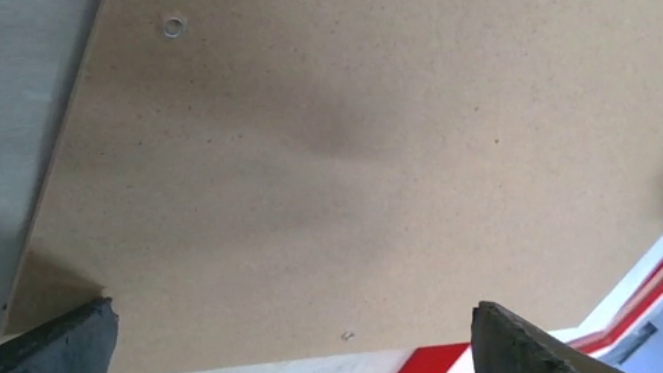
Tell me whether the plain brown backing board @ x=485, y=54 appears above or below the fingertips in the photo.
above
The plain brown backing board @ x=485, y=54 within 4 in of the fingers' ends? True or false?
true
